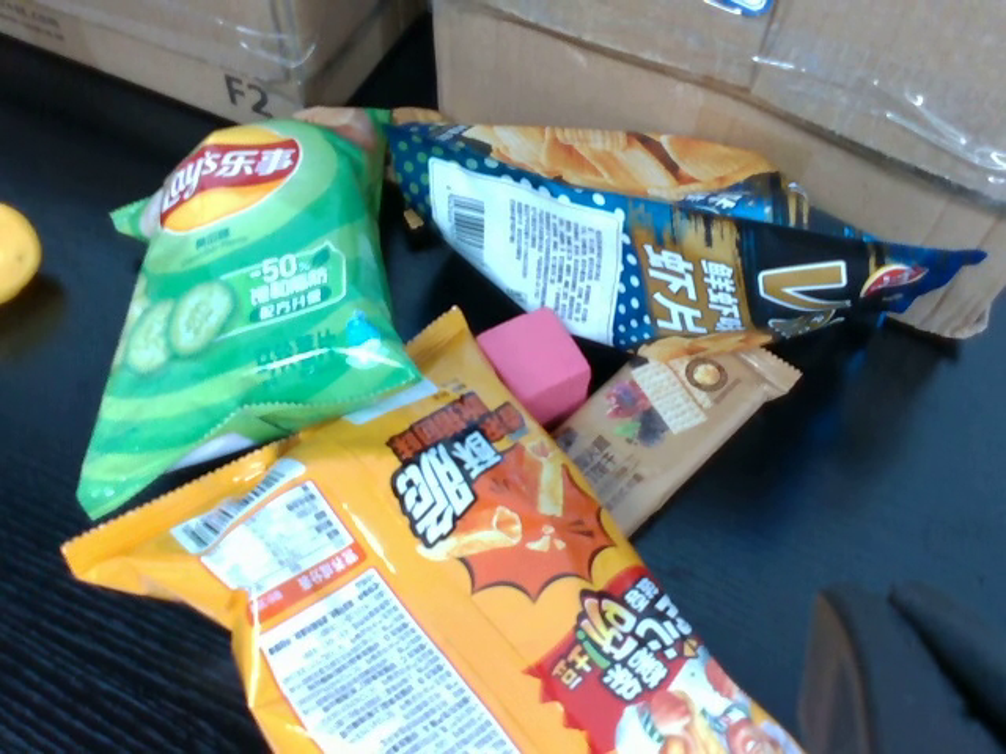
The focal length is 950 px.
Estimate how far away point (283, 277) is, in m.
0.353
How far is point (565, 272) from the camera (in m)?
0.402
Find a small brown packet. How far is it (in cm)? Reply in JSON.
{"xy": [645, 432], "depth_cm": 40.4}
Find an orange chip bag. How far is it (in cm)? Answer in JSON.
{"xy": [425, 585], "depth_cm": 31.0}
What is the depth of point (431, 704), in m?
0.284
